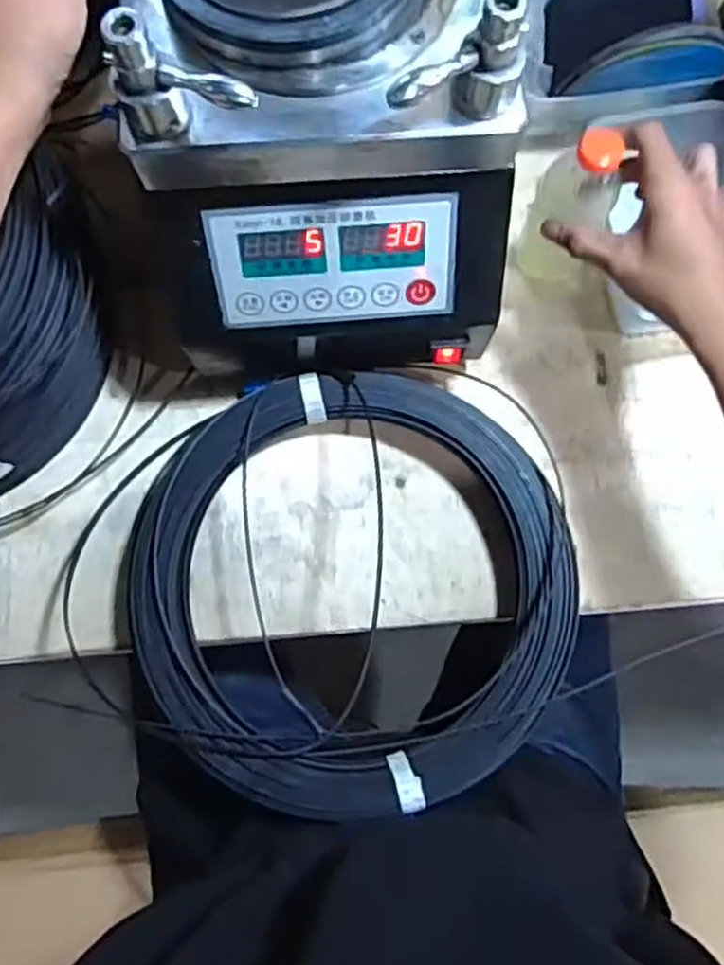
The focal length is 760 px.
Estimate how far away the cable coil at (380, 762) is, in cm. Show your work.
Opposite edges: (123, 597), (579, 597)
Real size ≈ 32.9 cm
Size in pixels = 579 - 123 = 456 px
Distance = focal length × real size / size in pixels = 760 × 32.9 / 456 = 54.8 cm
